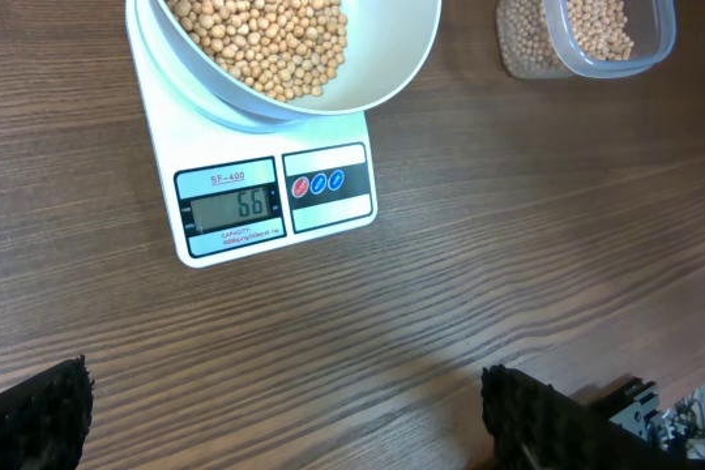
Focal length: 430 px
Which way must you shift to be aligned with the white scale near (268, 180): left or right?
Left
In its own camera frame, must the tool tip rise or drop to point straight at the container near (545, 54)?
Up
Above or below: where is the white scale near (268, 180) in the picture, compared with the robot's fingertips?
Above
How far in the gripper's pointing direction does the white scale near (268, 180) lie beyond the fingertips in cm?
19.9 cm
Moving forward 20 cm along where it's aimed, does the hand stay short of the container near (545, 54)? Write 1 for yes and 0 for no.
1
